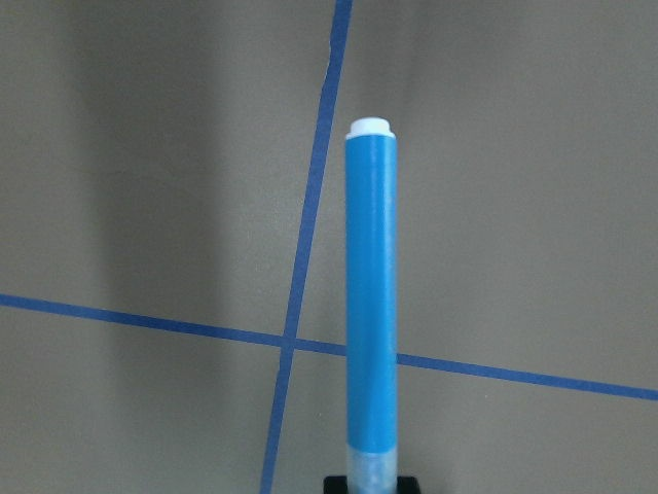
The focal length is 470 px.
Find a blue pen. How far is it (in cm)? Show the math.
Pixel: (371, 148)
Edges: (346, 305), (395, 305)
Apparent size = 395 - 346 = 49 px
Real size: about 1.3 cm
Distance from the camera = focal length * real size / apparent size = 470 * 1.3 / 49 = 12.5 cm
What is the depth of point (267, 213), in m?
0.330
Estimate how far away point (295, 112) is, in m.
0.304
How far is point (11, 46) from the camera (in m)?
0.291
